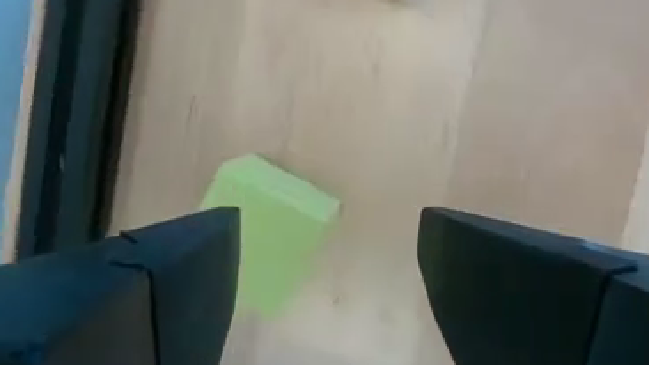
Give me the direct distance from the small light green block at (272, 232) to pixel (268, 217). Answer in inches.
0.2
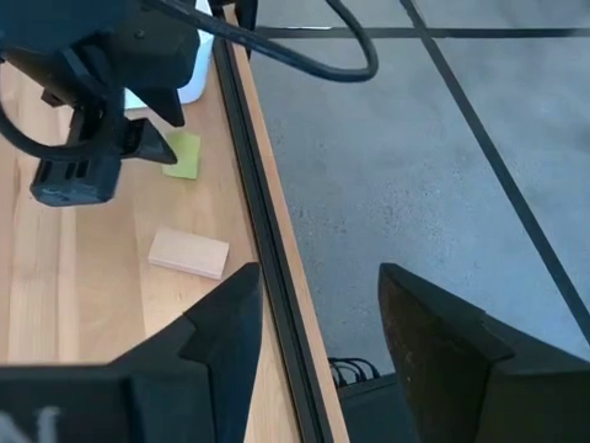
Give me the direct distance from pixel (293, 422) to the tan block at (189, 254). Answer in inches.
6.1
